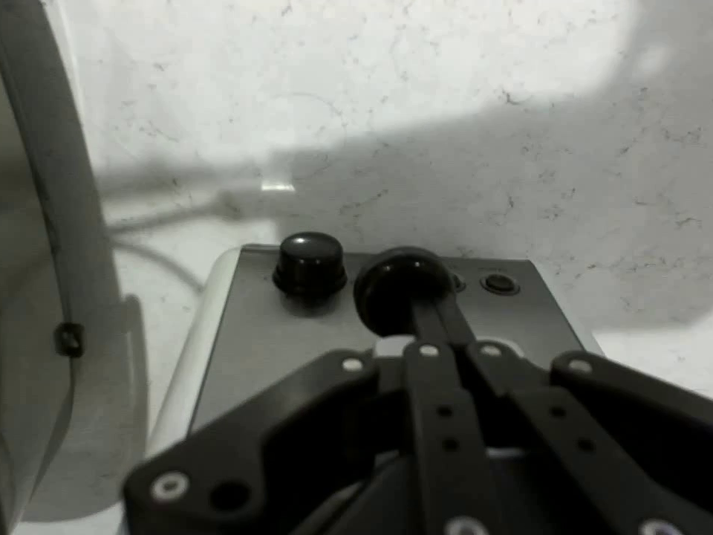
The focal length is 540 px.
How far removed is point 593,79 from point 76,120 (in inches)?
8.70

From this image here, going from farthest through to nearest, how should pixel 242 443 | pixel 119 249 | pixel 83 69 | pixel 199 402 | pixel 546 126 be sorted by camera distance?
pixel 119 249
pixel 546 126
pixel 83 69
pixel 199 402
pixel 242 443

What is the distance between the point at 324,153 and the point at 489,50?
3.15 inches

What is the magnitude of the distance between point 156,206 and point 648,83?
22.4cm

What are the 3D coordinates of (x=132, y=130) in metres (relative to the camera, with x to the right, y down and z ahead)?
(-0.098, -0.060, 0.235)

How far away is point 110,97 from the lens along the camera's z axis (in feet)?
0.744

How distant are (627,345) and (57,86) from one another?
0.313 m

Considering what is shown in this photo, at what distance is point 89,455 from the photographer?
341 millimetres

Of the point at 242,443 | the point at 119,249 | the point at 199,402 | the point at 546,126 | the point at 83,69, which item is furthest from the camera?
the point at 119,249

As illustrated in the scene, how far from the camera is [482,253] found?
0.276 meters

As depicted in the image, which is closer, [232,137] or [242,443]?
[242,443]

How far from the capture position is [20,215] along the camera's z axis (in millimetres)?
191

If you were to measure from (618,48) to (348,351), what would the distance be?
0.185 m

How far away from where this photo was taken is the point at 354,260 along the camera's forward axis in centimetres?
23.8

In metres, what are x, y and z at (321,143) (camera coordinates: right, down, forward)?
(-0.016, -0.055, 0.242)

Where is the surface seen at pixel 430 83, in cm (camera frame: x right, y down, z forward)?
(3.1, -7.7, 23.2)

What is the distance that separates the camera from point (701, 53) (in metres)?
0.231

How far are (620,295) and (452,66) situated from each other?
0.152 metres

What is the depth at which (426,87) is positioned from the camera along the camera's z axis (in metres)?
0.232

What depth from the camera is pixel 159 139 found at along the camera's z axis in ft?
0.778

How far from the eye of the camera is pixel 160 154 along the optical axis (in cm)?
24.1

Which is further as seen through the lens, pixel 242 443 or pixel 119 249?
pixel 119 249

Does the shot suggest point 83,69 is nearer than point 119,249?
Yes
